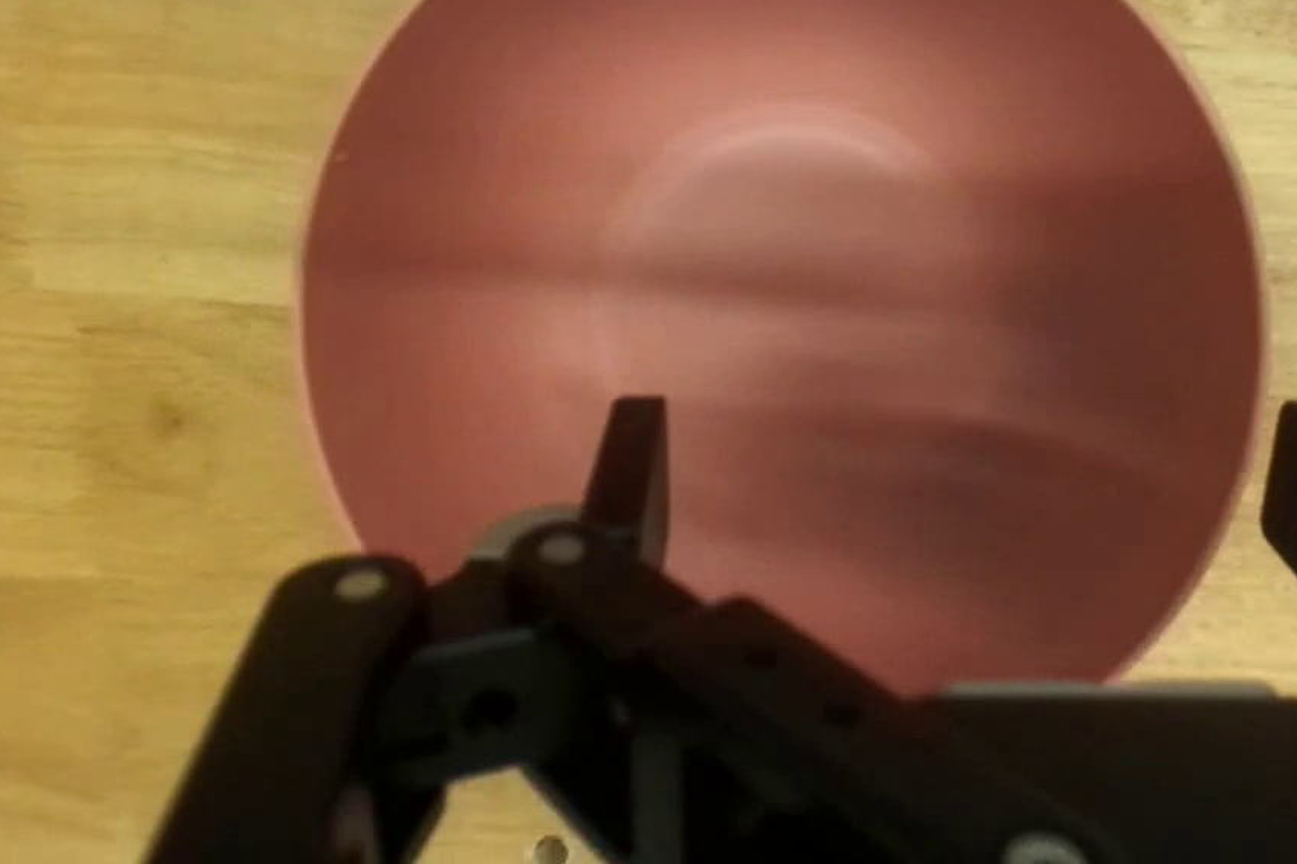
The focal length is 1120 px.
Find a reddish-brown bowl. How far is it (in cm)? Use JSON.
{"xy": [776, 165], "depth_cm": 26.3}
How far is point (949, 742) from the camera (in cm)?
7.9
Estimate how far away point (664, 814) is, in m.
0.098
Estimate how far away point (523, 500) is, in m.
0.249
